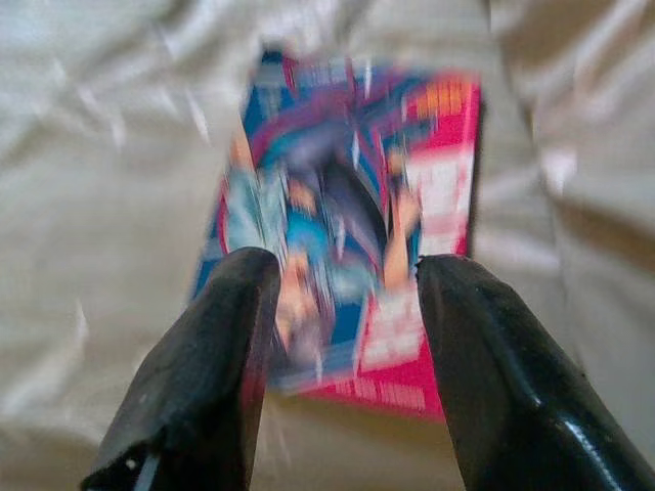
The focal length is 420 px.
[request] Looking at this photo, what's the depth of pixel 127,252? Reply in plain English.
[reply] That's 25.3 centimetres.
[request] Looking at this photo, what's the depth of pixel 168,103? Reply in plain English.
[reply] That's 28.4 centimetres.
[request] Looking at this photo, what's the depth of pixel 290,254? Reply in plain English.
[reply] That's 23.5 centimetres.
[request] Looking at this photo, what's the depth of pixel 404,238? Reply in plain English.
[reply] That's 23.5 centimetres.
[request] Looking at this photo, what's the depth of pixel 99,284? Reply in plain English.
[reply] That's 24.8 centimetres.
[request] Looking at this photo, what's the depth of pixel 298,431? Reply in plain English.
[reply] That's 21.9 centimetres.
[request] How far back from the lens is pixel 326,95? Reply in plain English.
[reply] Approximately 27.3 centimetres.
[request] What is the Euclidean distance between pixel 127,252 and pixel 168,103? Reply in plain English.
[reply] roughly 10.7 centimetres
